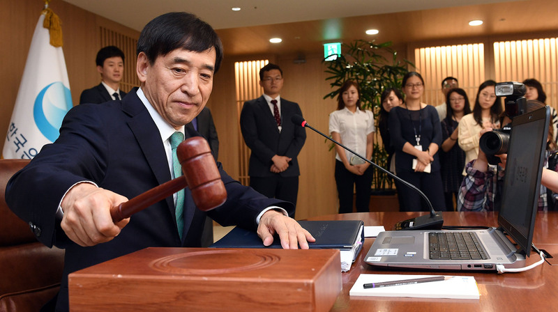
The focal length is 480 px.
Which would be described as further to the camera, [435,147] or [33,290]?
[435,147]

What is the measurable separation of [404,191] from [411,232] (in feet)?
8.21

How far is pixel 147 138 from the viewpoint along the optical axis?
122 centimetres

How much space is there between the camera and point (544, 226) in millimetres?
1677

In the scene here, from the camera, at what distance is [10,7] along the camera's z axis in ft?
13.8

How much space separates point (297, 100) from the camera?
7738 millimetres

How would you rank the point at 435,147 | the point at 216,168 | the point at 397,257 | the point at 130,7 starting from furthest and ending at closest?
the point at 130,7 → the point at 435,147 → the point at 397,257 → the point at 216,168

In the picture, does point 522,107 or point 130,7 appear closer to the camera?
point 522,107

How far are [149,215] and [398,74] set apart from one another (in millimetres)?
5072

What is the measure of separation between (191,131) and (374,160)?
449 cm

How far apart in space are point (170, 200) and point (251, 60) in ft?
21.8

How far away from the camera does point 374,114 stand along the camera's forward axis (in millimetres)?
5688

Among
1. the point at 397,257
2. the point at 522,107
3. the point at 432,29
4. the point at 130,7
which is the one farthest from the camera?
the point at 432,29

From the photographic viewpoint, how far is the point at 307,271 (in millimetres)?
627

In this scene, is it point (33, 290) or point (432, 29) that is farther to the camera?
point (432, 29)

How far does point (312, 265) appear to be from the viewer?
660 mm

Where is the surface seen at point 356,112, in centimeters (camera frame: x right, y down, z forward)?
(78, -44, 486)

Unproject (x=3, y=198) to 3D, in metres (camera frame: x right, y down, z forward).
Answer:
(-0.74, 0.12, 1.31)

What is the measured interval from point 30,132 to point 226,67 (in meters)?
4.42

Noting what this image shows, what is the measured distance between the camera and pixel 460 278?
3.18 ft

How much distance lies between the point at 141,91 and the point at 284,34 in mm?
5314

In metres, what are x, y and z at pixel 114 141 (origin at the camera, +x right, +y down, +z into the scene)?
(-0.40, -0.03, 1.18)

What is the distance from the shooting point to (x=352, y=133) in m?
4.82
